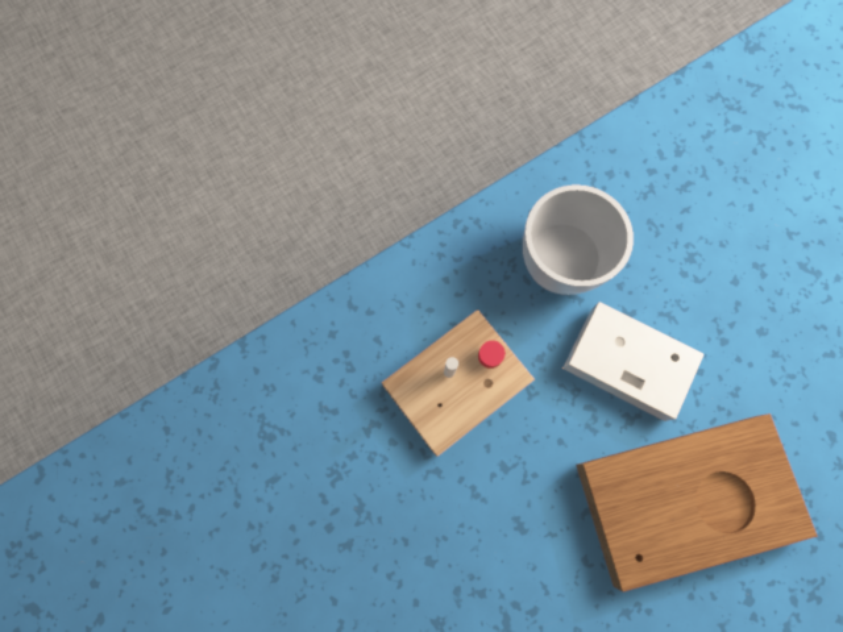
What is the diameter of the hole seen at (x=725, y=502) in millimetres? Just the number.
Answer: 45
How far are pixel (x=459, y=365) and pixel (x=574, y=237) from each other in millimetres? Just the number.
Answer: 151
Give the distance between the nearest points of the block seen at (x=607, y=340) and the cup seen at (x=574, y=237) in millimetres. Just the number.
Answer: 12
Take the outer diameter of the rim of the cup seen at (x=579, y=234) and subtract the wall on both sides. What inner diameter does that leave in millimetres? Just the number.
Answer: 74
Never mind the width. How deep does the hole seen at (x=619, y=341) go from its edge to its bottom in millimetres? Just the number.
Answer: 3
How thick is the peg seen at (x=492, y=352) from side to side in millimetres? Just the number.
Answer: 20
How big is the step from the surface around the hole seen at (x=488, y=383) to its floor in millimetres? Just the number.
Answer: 5
